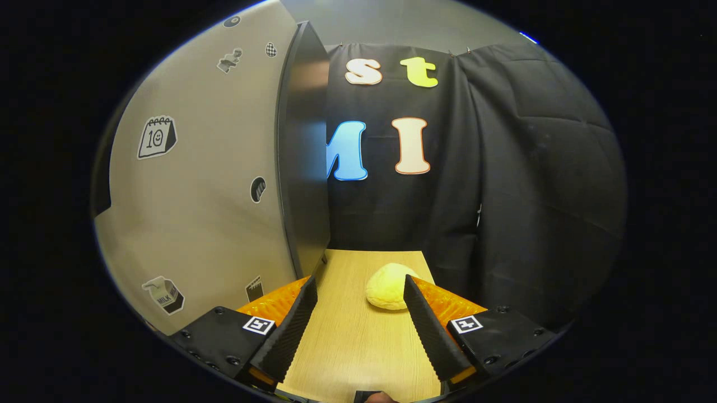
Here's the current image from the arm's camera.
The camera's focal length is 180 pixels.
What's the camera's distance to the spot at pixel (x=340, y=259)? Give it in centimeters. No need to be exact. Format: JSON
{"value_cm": 71}
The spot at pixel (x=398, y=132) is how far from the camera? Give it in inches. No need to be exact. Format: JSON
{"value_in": 30}
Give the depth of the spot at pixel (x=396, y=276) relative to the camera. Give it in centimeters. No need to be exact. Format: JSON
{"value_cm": 42}
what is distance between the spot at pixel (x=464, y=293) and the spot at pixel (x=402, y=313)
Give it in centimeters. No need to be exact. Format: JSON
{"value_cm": 59}
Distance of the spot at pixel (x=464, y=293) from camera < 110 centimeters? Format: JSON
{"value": true}
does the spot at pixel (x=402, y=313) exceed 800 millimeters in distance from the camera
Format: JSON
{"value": false}
